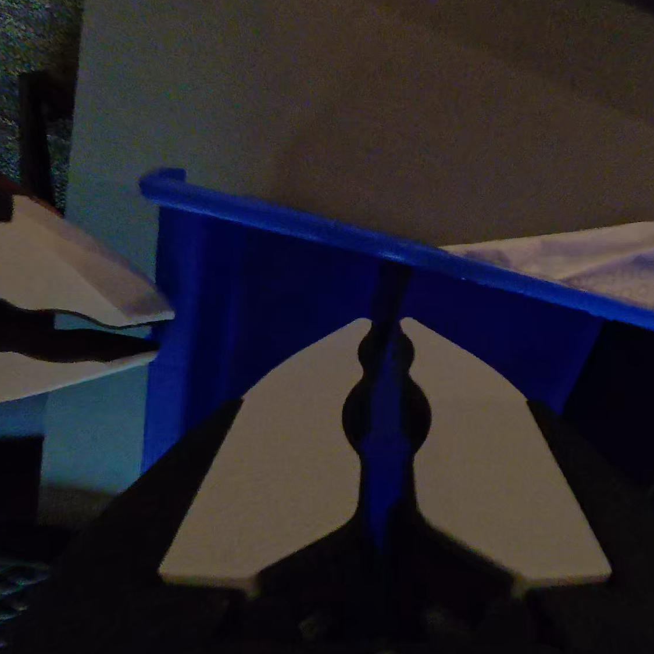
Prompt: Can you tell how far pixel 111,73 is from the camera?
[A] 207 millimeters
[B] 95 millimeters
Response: [A] 207 millimeters

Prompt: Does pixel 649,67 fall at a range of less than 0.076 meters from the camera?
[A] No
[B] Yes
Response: [A] No

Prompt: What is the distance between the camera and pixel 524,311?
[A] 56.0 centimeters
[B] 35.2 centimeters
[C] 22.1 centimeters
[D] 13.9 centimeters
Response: [C] 22.1 centimeters

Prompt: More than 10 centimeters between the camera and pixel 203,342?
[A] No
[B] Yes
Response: [B] Yes

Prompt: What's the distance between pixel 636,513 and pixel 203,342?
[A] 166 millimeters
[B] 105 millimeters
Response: [A] 166 millimeters

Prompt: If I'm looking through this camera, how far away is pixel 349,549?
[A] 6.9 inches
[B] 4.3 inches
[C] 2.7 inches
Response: [C] 2.7 inches

